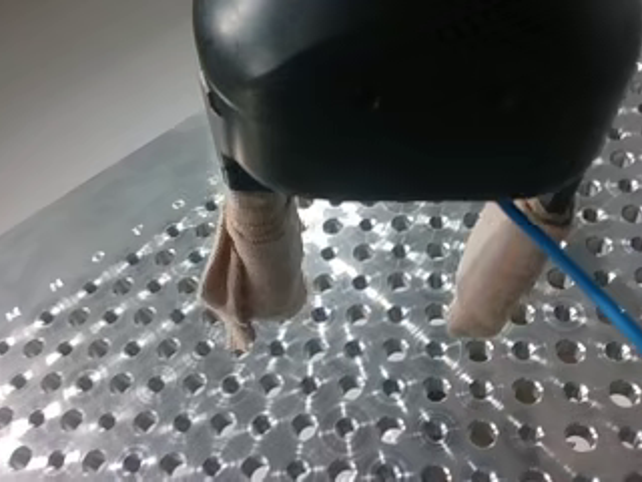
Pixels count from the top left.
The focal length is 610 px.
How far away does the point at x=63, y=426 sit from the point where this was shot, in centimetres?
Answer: about 22.0 centimetres
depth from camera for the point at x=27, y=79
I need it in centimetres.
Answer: about 177.8 centimetres
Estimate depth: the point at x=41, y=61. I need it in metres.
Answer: about 1.823 metres
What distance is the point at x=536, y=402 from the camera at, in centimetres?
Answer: about 18.6 centimetres
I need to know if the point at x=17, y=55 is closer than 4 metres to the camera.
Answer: yep
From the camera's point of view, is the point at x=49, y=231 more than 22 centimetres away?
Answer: yep
